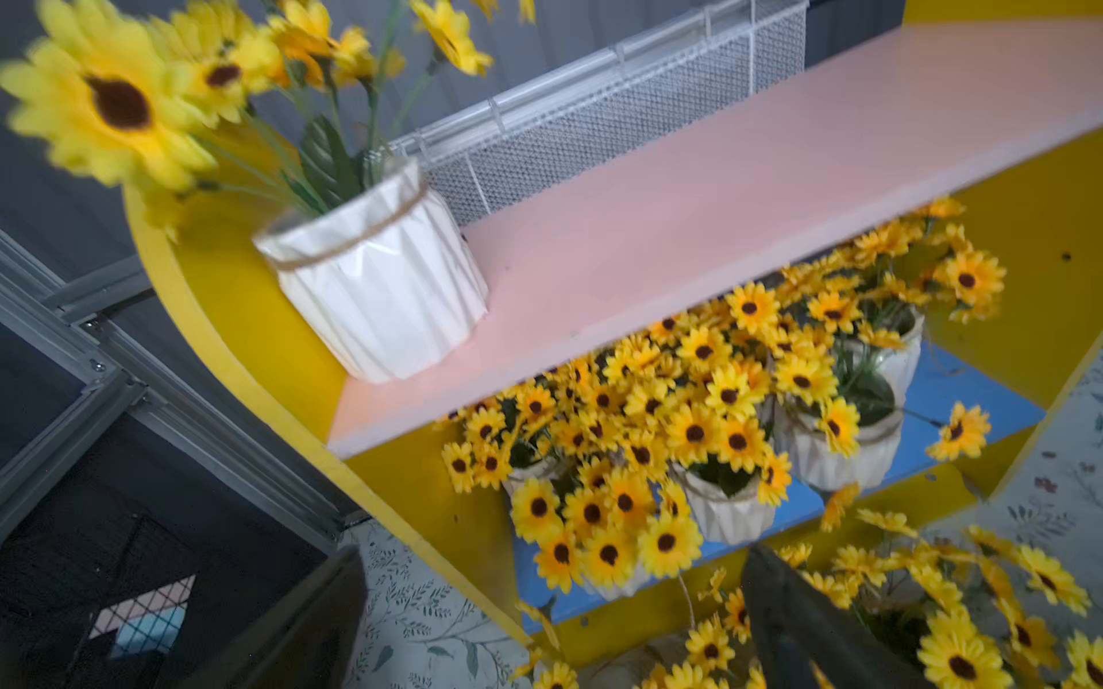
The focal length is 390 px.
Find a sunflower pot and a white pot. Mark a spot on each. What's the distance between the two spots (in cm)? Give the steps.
Sunflower pot: at (825, 469), depth ≈ 32.2 cm
White pot: at (377, 271), depth ≈ 17.0 cm
Difference across the image ≈ 33.1 cm
Depth difference = 32.2 - 17.0 = 15.2 cm
Total distance = √(difference across the image² + depth difference²) = √(33.1² + 15.2²) = 36.4 cm
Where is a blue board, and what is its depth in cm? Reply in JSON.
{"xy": [948, 381], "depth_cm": 37.2}
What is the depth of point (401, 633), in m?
0.51
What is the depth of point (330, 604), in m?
0.08
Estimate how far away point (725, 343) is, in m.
0.30
